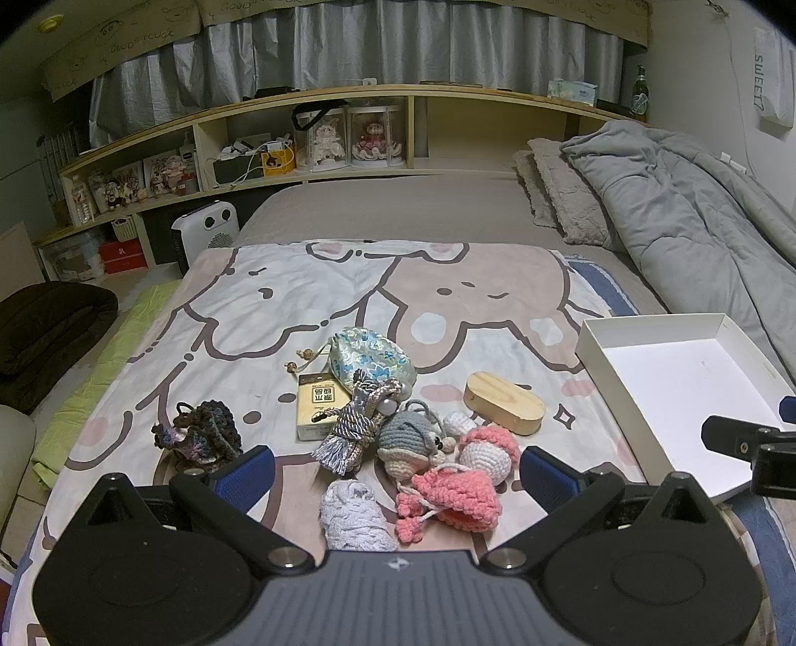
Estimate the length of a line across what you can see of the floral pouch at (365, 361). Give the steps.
Actual size ~ 9.6 cm
Edges: (329, 354), (416, 371)
Apparent size = sqrt((416 - 329)**2 + (371 - 354)**2) = 89 px
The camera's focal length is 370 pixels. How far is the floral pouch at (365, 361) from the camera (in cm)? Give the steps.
Depth = focal length * actual size / apparent size = 370 * 9.6 / 89 = 39.9 cm
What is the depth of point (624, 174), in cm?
66.5
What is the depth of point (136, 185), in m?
1.09
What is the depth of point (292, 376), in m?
0.42
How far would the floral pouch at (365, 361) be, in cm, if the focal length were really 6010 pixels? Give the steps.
Depth = focal length * actual size / apparent size = 6010 * 9.6 / 89 = 648.3 cm
